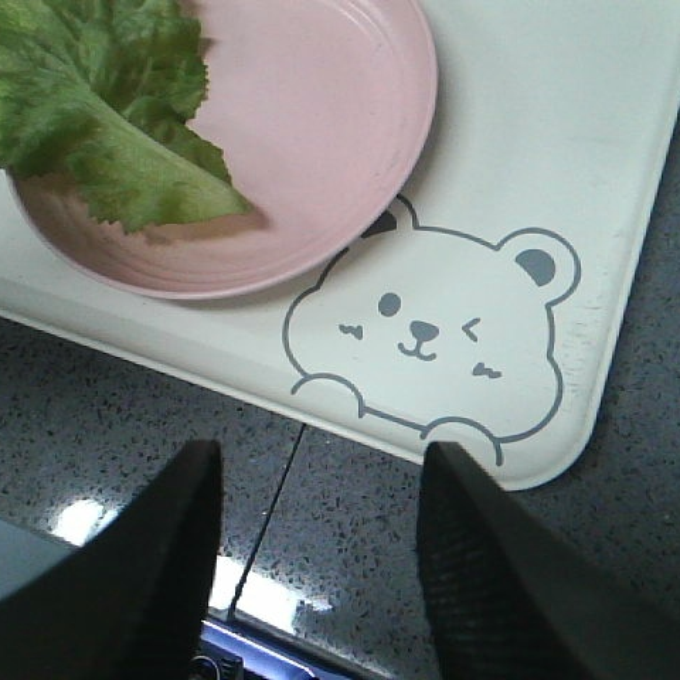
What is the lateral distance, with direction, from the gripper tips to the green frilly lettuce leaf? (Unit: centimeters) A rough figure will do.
Left 10 cm.

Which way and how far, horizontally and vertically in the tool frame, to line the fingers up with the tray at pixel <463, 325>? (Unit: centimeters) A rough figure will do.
Right 6 cm; down 3 cm.

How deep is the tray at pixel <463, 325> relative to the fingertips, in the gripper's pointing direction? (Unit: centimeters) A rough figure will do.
16 cm.

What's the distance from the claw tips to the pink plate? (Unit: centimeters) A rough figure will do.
24 cm.

